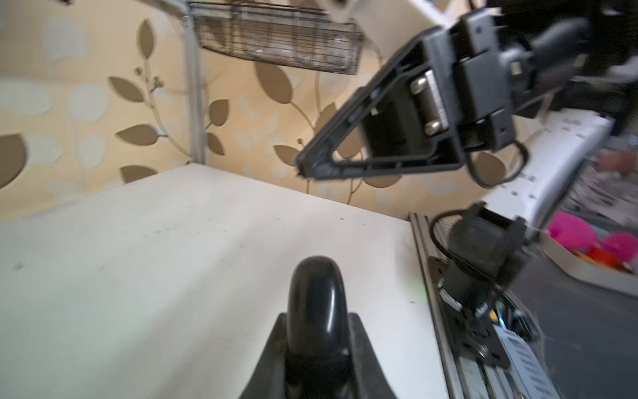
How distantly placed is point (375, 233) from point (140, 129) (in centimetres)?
65.3

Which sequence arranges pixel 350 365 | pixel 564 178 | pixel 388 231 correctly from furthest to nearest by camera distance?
pixel 388 231, pixel 564 178, pixel 350 365

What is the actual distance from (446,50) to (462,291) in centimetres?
32.9

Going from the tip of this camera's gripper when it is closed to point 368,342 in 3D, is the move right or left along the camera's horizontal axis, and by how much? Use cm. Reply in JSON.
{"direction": "right", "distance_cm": 1.7}

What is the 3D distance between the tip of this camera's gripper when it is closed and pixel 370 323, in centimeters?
25.5

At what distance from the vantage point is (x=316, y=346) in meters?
0.064

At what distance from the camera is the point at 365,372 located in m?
0.063

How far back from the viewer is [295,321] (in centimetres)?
7.0

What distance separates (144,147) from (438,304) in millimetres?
765

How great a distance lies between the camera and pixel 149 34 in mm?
552

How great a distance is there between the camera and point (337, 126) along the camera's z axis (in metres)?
0.118

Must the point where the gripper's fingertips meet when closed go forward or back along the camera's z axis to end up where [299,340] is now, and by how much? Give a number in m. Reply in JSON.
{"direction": "back", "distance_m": 0.028}

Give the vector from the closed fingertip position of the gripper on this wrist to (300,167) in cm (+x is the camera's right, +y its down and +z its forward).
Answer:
(-1.0, -6.8, 3.2)

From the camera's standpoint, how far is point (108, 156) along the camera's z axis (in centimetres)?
52.6

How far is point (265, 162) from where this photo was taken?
0.746 metres

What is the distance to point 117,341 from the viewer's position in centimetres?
24.2

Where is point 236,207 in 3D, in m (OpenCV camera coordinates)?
(-0.196, 0.019, 0.528)

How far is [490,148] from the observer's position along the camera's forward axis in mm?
116

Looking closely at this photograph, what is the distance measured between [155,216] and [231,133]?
1.246ft

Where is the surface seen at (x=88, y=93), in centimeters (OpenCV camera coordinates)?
(-48.4, -20.8, 46.6)

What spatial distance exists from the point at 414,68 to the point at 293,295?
0.377 ft

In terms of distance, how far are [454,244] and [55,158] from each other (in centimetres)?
73.5

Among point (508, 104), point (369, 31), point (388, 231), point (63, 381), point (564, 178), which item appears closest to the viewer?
point (508, 104)

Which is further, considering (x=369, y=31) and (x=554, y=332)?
(x=554, y=332)

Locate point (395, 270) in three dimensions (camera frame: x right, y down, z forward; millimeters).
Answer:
(145, 126, 418)

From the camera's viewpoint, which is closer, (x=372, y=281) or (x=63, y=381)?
(x=63, y=381)
